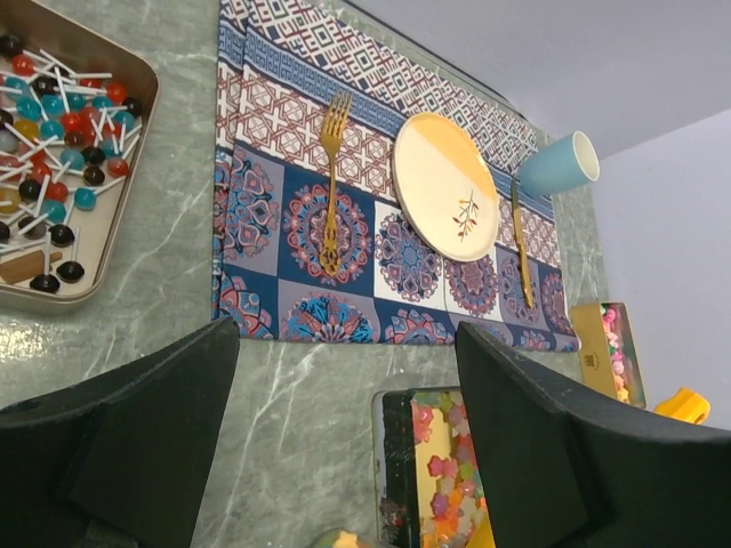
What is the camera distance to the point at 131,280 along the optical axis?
33.4cm

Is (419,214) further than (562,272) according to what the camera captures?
No

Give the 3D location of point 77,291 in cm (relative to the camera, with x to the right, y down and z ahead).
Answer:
(-20.0, 1.0, 30.9)

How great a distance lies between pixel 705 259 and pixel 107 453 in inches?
39.07

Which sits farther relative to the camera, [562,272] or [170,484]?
[562,272]

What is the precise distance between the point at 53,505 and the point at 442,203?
0.557 metres

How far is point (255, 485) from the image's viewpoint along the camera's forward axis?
36.0 cm

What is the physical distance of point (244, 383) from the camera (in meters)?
0.374

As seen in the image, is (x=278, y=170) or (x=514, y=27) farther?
(x=514, y=27)

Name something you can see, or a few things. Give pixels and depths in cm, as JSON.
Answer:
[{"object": "blue patterned placemat", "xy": [286, 137], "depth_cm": 45.4}, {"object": "gold fork", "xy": [332, 183], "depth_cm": 47.4}, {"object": "gold knife", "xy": [520, 246], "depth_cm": 69.8}, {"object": "light blue cup", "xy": [560, 166], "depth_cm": 68.6}]

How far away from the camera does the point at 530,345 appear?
24.83 inches

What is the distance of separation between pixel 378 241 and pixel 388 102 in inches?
7.65

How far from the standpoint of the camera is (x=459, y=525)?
472 millimetres

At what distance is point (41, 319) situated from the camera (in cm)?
29.4

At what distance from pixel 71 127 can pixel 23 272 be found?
4.35 inches

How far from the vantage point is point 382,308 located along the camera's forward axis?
48.2 centimetres

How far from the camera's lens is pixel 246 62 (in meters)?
0.436

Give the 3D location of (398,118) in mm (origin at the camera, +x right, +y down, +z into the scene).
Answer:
(44, -204, 575)
